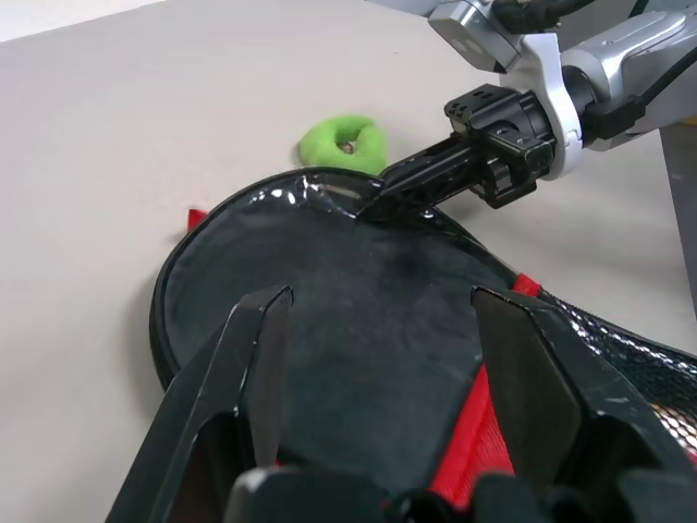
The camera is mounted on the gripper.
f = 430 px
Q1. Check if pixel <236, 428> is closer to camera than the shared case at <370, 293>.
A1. Yes

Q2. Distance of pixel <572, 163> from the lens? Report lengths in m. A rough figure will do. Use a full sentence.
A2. Pixel <572, 163> lies at roughly 0.23 metres from the camera.

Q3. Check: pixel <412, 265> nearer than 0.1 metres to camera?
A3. No

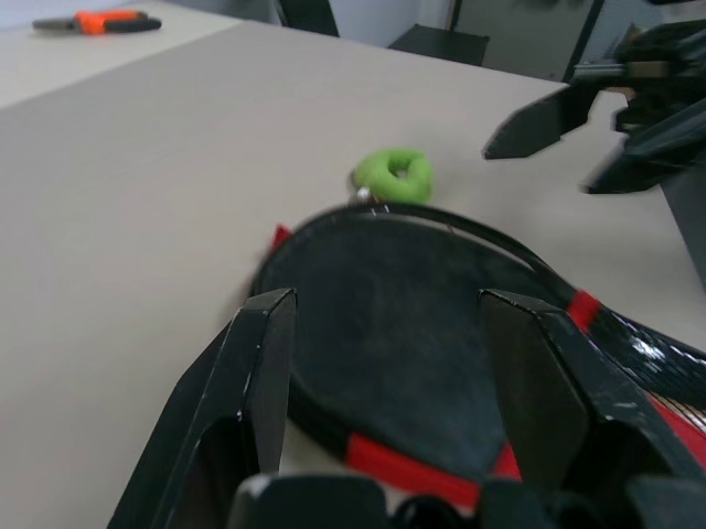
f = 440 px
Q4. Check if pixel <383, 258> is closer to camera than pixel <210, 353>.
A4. No

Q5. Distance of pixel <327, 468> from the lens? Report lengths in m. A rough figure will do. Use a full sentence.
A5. Pixel <327, 468> lies at roughly 0.17 metres from the camera.

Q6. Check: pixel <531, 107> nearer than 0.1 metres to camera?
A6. No

